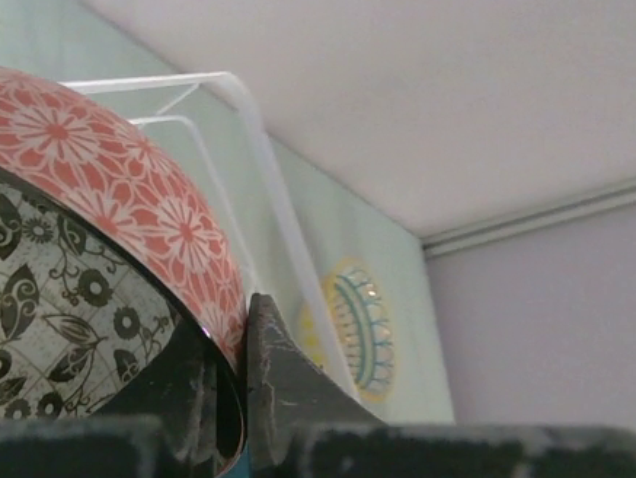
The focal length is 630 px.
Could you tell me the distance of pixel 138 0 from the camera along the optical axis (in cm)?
39.6

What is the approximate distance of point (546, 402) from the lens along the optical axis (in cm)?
86.7

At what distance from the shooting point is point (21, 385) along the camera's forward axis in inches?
6.27

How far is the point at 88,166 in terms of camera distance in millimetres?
99

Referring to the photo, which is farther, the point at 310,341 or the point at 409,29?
the point at 310,341

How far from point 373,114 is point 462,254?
440 mm

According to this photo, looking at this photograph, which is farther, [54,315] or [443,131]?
[443,131]

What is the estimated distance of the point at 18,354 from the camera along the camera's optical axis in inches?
6.30

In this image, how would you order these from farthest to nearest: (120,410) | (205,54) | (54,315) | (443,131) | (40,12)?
(443,131), (205,54), (40,12), (54,315), (120,410)

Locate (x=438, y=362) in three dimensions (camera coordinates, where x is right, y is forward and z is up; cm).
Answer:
(15.9, 86.7, -16.5)

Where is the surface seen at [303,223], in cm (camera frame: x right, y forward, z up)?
(-1.6, 60.3, 1.5)

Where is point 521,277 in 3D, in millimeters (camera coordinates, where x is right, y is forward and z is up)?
(283, 920, -54)

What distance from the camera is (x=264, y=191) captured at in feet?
1.794

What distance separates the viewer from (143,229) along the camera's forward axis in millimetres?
100

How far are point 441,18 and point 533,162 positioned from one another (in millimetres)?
329

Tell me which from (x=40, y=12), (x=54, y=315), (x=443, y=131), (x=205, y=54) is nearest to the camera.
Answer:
(x=54, y=315)

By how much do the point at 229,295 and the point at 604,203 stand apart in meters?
0.854

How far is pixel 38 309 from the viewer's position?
16.1cm

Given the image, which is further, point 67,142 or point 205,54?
point 205,54

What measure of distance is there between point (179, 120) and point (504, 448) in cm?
45.0

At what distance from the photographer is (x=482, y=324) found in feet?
3.046

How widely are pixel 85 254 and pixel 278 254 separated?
1.276ft

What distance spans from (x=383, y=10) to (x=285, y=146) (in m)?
0.193
